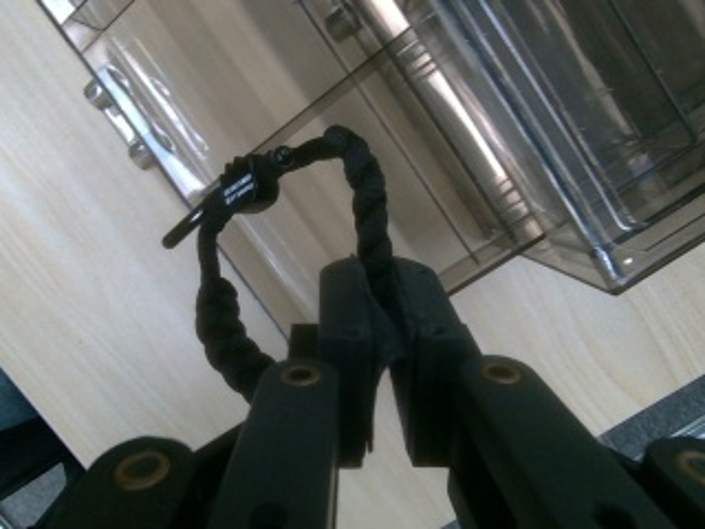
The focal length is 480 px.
In terms of distance from the camera, does the small black tag exceed the spot at pixel (399,120)? (Y/N)
N
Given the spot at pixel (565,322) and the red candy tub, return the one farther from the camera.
Red candy tub not found
